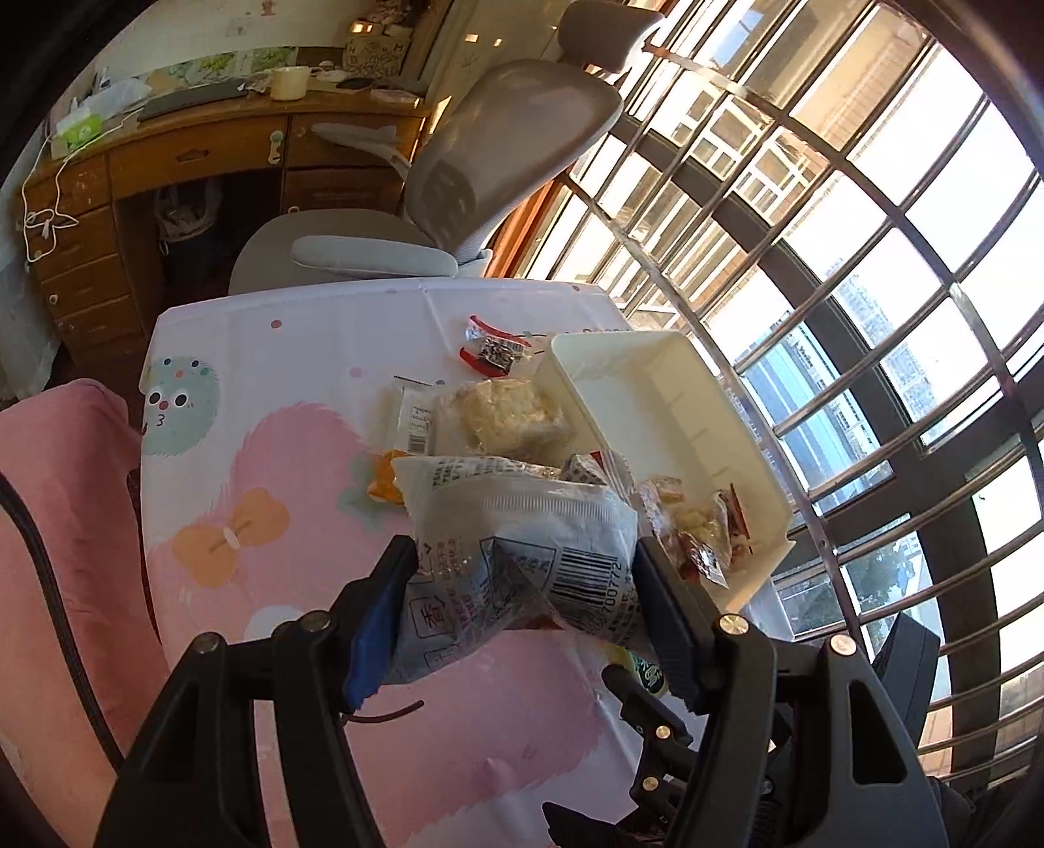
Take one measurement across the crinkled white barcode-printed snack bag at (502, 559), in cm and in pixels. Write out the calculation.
Physical size ≈ 5.7 cm
Endpoints: (419, 568), (635, 547)
Size in pixels = √((635 − 419)² + (568 − 547)²) = 217 px
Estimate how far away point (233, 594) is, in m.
0.237
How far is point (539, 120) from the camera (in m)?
0.496
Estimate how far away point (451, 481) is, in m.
0.105
